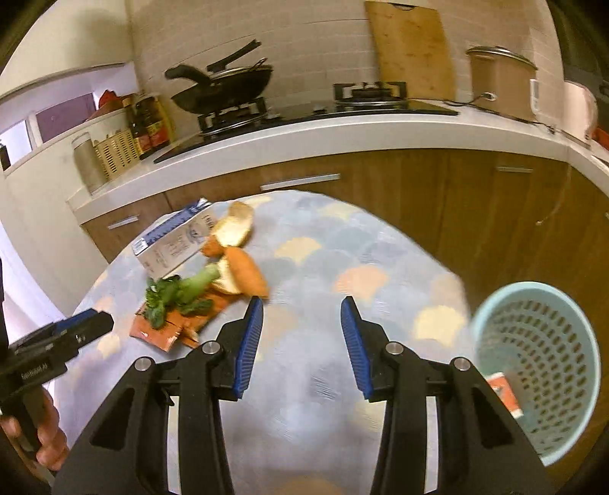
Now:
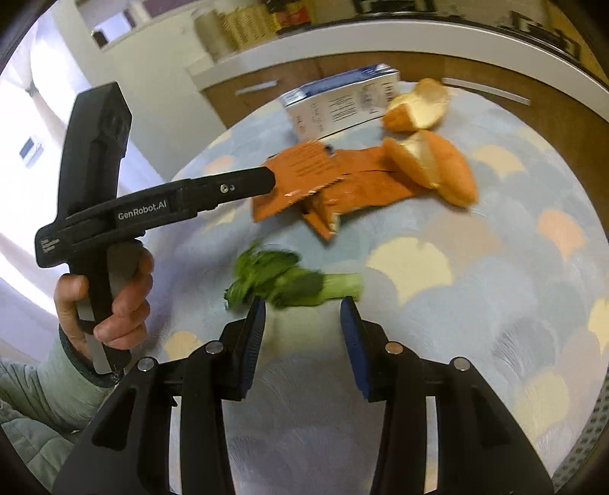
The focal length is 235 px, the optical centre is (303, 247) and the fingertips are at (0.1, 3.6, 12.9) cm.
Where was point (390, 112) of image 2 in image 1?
[205, 244]
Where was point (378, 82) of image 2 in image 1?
[198, 218]
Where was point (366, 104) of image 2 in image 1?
[194, 237]
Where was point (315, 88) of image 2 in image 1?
[155, 235]
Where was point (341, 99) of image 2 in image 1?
[174, 239]
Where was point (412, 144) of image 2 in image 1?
[221, 265]
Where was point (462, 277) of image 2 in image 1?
[268, 352]
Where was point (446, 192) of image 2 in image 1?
[248, 294]
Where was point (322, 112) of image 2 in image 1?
[163, 254]
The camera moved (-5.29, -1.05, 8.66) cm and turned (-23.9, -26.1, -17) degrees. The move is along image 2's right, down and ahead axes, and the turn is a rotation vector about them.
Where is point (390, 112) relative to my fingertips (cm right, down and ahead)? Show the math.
Same point in image 1: (205, 244)
Lens distortion: too large to triangulate
Estimated depth: about 18.2 cm
Right of the camera: about 8.1 cm
Down from the camera: about -12.6 cm
From the fingertips = (right, down, depth) - fingertips = (8.1, -12.6, 18.2) - (0.1, 3.6, 12.9) = (8.0, -16.2, 5.3) cm
Between the fingers? no
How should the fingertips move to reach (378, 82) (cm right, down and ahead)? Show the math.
Same point in image 1: (198, 218)
Lens distortion: too large to triangulate
Estimated depth: about 19.6 cm
Right of the camera: about 7.9 cm
Down from the camera: about -17.6 cm
From the fingertips = (right, down, depth) - fingertips = (7.9, -17.6, 19.6) - (0.1, 3.6, 12.9) = (7.8, -21.2, 6.7) cm
Between the fingers? no
